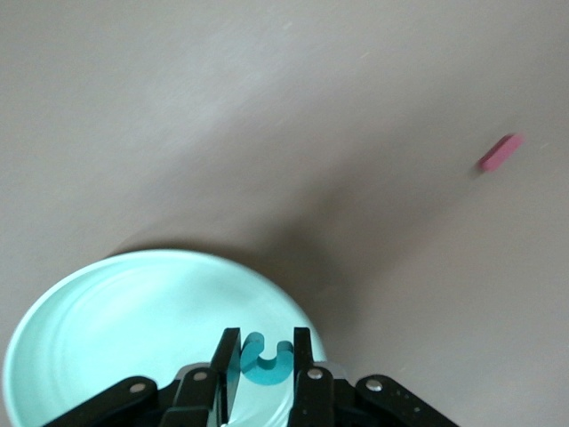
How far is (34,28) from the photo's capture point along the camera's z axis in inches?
7.25

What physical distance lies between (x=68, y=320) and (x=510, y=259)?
0.978 feet

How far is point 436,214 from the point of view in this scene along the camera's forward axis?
22.8 centimetres

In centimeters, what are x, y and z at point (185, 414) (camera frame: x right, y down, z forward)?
(-2.7, 5.2, 9.0)

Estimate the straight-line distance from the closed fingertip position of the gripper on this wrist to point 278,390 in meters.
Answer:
0.097

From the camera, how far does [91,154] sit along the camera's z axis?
202mm

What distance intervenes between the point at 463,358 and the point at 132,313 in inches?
9.48

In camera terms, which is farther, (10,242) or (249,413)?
(249,413)

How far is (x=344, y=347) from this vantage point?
0.813ft

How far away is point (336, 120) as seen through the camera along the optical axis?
0.208 meters

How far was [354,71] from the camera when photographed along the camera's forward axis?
20.2cm

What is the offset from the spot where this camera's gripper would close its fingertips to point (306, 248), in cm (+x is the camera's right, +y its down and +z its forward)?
(2.3, -4.2, 6.2)

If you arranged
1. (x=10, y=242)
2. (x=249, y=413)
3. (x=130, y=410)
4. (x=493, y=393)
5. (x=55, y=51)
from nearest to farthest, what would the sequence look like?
1. (x=130, y=410)
2. (x=55, y=51)
3. (x=10, y=242)
4. (x=249, y=413)
5. (x=493, y=393)

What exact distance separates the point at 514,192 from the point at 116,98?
0.257m

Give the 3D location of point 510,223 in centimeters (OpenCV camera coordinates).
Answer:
(15.3, 0.4, 23.4)

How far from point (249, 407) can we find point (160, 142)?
0.629 ft

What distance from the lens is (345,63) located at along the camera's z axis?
200 millimetres

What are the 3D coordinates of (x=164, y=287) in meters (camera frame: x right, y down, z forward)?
(-0.077, 0.044, 0.216)

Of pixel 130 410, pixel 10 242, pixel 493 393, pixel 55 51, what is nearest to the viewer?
pixel 130 410

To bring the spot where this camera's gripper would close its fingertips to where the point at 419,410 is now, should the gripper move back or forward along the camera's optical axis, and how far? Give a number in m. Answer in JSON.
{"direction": "back", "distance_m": 0.068}

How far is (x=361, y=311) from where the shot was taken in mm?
242

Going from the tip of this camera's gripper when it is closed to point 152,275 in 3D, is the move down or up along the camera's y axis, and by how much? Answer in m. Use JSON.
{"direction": "up", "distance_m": 0.027}

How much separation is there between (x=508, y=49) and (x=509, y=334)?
19.9 cm

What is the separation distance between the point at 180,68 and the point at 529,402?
13.93 inches

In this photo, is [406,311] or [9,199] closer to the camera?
[9,199]

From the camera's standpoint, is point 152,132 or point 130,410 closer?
point 130,410

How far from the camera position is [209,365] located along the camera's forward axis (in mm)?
128
